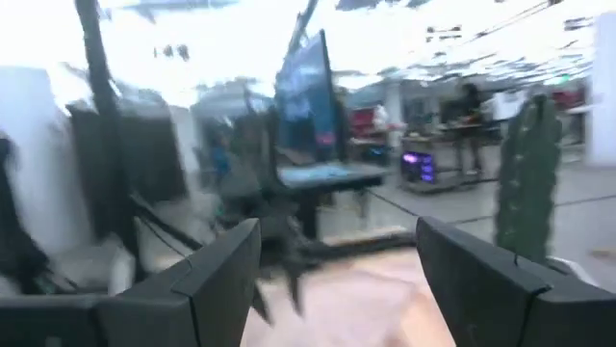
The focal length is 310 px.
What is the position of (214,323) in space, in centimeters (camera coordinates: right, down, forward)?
(-2.1, 3.2, 6.8)

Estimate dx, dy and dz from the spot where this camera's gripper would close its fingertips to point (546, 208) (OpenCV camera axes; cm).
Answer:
(27.0, 2.1, 25.9)

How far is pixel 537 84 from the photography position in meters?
4.801

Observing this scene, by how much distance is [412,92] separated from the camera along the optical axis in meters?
4.919

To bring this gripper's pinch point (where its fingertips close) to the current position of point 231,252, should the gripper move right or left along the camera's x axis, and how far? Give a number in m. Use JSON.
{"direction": "left", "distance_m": 0.030}

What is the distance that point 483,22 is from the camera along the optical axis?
4.681 metres

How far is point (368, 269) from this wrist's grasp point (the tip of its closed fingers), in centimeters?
68.2

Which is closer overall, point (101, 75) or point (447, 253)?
point (447, 253)

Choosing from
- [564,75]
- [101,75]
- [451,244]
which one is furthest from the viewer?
[564,75]

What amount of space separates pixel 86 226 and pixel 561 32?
6780mm

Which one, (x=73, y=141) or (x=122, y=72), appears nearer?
(x=73, y=141)

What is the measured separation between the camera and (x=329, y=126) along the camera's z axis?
116.1 centimetres

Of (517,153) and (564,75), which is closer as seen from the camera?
(517,153)

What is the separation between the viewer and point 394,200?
459.1cm

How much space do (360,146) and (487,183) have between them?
210.8 centimetres

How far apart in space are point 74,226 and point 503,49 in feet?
20.025

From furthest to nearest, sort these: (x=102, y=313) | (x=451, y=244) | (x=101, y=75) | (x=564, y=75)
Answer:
(x=564, y=75)
(x=101, y=75)
(x=451, y=244)
(x=102, y=313)

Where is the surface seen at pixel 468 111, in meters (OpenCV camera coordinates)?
(2.468, -0.998, 4.844)

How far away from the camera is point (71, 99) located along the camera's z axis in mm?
3083

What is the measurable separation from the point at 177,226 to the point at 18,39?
3307 mm

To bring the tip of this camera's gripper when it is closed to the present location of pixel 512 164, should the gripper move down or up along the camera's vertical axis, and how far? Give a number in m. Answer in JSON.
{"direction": "up", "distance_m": 0.033}

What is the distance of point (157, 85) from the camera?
4023 mm

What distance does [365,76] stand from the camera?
4.818 metres

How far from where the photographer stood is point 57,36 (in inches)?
115.96

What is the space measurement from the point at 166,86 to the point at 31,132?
62.97 inches

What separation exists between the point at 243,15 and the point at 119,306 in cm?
457.6

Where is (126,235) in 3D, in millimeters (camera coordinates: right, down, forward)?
(-437, 143, 745)
